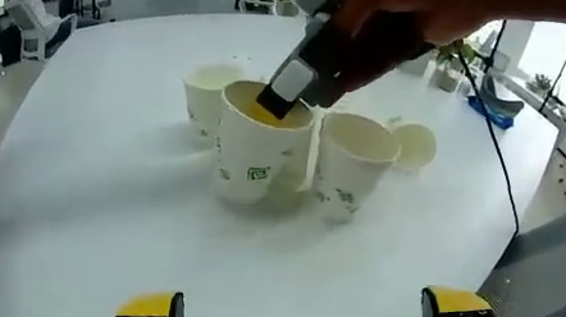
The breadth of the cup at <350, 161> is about sixty-one millimetres.
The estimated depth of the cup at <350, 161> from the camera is two hundred nineteen millimetres.
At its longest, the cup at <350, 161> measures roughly one hundred five millimetres.
